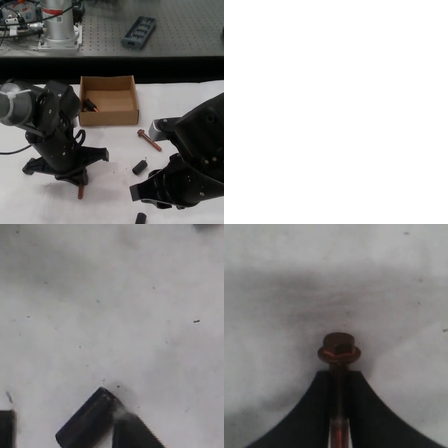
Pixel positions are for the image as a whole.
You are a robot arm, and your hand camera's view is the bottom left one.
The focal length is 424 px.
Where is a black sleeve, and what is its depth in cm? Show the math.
Pixel: (85, 423)
Edges: (76, 411), (103, 436)
Size in the image = sqrt((103 - 76)^2 + (436 - 411)^2) = 37 px
Actual size: about 1.7 cm
Depth = focal length * actual size / size in the image = 424 * 1.7 / 37 = 19.5 cm
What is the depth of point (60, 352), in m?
0.225
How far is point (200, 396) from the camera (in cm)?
20.0
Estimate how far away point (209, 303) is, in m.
0.204
